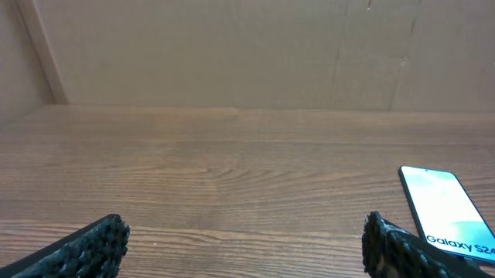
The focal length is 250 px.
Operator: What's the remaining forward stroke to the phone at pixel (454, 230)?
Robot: Around 0.142 meters to go.
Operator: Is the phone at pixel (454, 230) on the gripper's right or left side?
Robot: right
